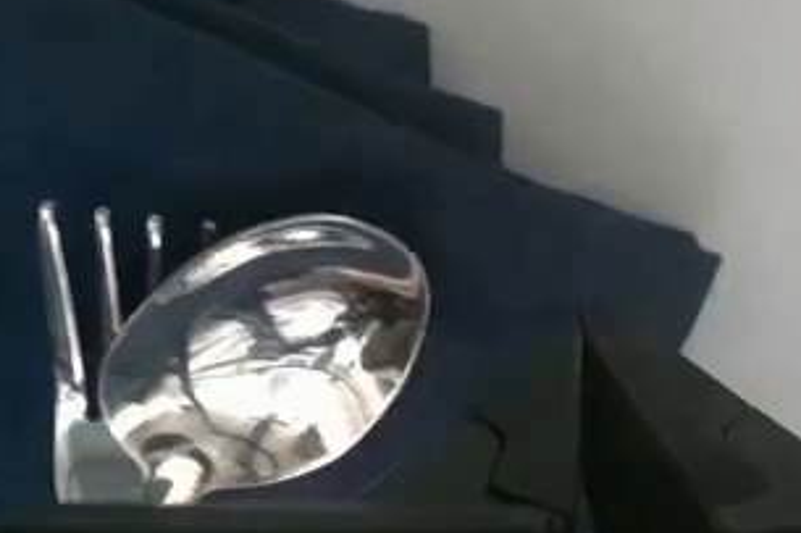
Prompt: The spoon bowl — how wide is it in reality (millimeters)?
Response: I'd say 48 mm.

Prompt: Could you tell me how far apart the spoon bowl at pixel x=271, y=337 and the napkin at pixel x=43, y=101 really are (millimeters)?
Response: It's about 45 mm.

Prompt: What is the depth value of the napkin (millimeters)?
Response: Estimated at 116 mm.

